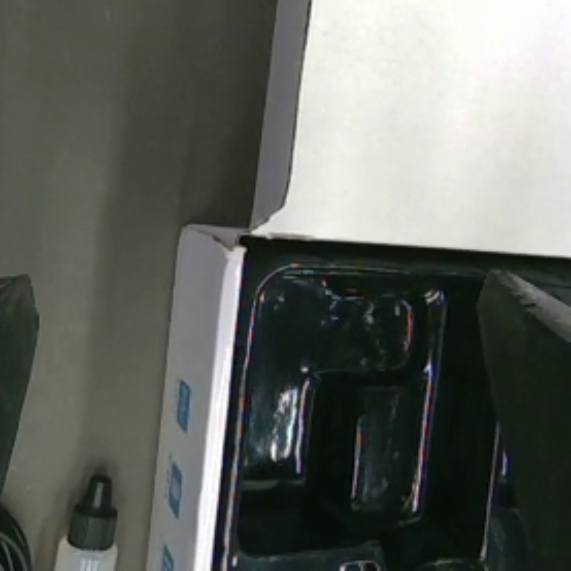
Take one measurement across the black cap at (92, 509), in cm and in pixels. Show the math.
Actual size ≈ 2.4 cm
Edge pixels: (92, 477), (92, 549)
Apparent size = 549 - 477 = 72 px
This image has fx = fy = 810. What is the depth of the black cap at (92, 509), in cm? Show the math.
Distance = focal length × actual size / apparent size = 810 × 2.4 / 72 = 27.0 cm
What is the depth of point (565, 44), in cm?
28.1
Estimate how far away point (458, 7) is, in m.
0.263
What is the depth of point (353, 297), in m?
0.316
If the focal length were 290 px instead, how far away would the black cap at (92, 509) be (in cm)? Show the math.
Distance = focal length × actual size / apparent size = 290 × 2.4 / 72 = 9.7 cm
